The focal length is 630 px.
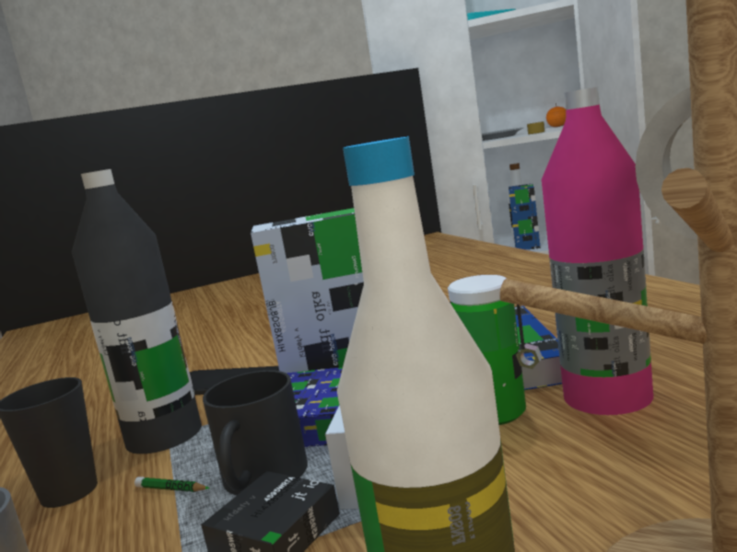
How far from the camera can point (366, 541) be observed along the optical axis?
31.9cm

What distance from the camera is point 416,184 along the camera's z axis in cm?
173.5

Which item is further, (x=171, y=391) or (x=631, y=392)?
(x=171, y=391)

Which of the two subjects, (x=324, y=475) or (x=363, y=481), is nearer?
(x=363, y=481)

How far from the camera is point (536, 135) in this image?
1.673 meters

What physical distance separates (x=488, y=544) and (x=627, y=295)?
366 millimetres

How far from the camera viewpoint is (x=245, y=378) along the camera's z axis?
25.16 inches

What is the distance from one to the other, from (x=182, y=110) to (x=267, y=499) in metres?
1.191

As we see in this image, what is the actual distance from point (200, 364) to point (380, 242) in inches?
30.02

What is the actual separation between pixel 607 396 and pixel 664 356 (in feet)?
0.527

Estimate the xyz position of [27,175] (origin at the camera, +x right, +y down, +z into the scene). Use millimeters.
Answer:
(-758, -224, 1407)

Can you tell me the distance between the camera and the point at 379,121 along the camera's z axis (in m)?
1.670

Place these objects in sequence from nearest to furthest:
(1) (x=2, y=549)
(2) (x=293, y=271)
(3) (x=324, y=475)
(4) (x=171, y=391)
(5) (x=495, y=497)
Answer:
(5) (x=495, y=497) → (1) (x=2, y=549) → (3) (x=324, y=475) → (4) (x=171, y=391) → (2) (x=293, y=271)

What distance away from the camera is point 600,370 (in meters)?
0.611

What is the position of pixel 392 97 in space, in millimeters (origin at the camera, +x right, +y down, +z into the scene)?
(64, -471, 1673)

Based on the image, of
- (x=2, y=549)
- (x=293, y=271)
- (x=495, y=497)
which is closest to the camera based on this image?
(x=495, y=497)

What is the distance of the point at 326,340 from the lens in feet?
2.568

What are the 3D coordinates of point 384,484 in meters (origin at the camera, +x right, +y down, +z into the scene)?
(0.007, 0.095, 0.288)

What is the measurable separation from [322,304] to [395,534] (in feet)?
1.614

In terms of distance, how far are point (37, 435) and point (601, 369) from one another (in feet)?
1.771

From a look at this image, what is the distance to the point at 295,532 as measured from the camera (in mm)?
481

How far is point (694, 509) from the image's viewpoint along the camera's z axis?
0.465m

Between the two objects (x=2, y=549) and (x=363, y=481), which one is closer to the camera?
(x=363, y=481)
